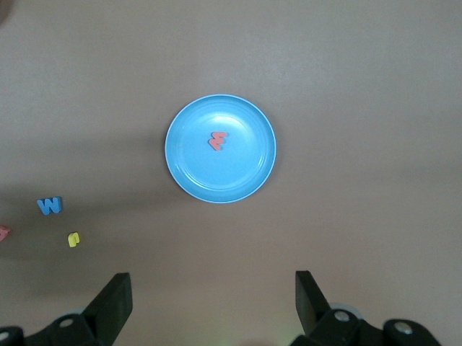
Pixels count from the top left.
In 3D, how far are the fingertips from the blue plate located at (245,169) in cm?
37.1
